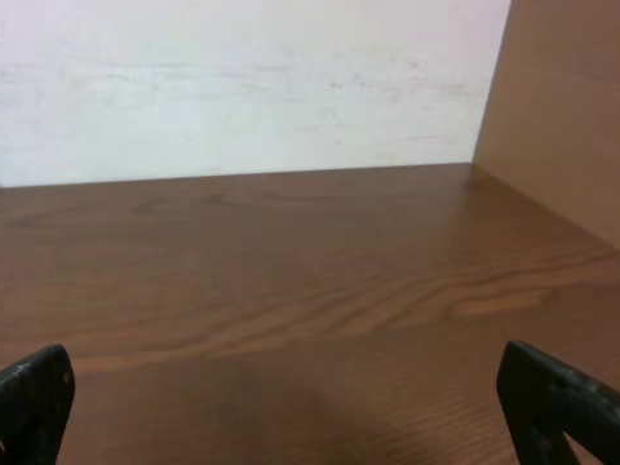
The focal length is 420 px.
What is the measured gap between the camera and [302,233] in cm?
46.2

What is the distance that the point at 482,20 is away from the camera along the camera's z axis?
1.922ft

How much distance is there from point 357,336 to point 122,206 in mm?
321

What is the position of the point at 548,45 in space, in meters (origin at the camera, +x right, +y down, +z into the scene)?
(0.299, -0.235, 0.546)

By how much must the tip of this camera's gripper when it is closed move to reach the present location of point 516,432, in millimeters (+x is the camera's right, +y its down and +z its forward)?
(52, 9, -1)

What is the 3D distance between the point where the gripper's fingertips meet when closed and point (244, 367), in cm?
21.4

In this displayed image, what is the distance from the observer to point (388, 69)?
22.64 inches

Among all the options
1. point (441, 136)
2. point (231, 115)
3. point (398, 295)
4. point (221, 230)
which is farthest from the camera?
point (441, 136)

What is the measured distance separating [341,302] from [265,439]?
0.142m

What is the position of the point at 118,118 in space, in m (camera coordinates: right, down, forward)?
(-0.238, -0.142, 0.502)

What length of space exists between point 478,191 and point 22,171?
1.967 ft

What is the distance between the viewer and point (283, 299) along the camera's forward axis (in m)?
0.364

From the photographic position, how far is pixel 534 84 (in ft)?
1.871

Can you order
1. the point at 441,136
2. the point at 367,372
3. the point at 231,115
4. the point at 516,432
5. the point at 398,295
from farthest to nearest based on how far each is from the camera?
the point at 441,136
the point at 231,115
the point at 398,295
the point at 367,372
the point at 516,432

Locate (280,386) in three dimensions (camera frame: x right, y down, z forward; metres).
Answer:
(-0.020, 0.105, 0.284)

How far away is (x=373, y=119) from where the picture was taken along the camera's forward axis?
0.605 m

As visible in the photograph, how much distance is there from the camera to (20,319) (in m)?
0.316

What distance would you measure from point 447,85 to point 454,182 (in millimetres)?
140

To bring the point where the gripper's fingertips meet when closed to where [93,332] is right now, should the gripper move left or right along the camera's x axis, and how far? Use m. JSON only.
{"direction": "left", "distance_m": 0.160}

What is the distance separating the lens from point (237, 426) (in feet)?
0.837

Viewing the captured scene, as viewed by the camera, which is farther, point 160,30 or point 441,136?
point 441,136

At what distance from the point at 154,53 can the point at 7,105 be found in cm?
18.2

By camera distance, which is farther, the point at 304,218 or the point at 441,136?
the point at 441,136

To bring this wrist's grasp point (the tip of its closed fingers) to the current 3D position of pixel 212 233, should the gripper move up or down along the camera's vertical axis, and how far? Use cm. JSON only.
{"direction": "up", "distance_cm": 3.4}

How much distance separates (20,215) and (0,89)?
0.146 meters

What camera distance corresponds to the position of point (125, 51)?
0.470 metres

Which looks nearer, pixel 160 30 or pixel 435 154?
pixel 160 30
